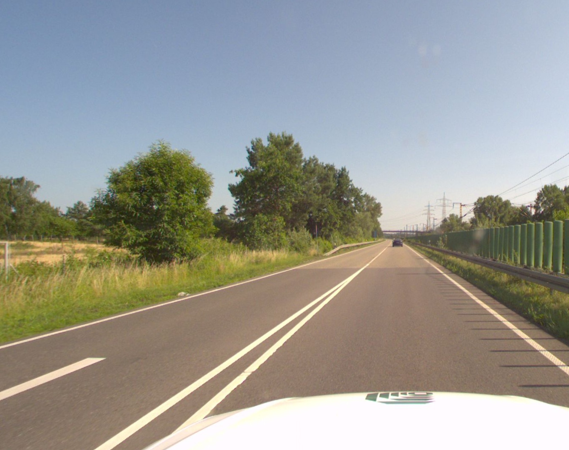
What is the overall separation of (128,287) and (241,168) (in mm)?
26033

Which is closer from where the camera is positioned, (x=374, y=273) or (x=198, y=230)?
(x=374, y=273)

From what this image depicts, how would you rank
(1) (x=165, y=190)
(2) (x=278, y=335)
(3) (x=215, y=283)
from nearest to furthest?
1. (2) (x=278, y=335)
2. (3) (x=215, y=283)
3. (1) (x=165, y=190)

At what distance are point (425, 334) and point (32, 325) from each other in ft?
23.4

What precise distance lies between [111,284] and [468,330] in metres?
10.6

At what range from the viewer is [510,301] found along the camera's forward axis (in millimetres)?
8437

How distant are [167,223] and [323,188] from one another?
2129 centimetres

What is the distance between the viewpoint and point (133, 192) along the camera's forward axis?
1837 cm

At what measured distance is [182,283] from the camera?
1544 centimetres

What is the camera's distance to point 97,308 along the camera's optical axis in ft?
36.1

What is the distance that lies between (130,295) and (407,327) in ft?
27.5

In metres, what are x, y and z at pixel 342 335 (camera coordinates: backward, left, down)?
(-6.50, -0.94, 1.74)

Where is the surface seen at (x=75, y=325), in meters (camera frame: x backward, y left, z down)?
(-8.98, 3.72, 1.86)

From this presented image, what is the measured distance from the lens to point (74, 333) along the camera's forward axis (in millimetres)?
8093

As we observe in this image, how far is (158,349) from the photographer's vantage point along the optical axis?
643cm

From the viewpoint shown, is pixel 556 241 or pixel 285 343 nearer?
pixel 285 343

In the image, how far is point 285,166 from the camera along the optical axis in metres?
32.1

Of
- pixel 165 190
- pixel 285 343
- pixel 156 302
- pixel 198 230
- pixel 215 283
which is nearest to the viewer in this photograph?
pixel 285 343

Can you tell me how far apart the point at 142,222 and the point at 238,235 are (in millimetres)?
18030

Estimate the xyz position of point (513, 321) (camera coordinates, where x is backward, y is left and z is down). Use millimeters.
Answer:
(-6570, -4048, 1703)

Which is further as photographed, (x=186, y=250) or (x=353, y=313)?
(x=186, y=250)

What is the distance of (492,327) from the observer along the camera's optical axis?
246 inches

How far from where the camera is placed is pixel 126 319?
924 centimetres
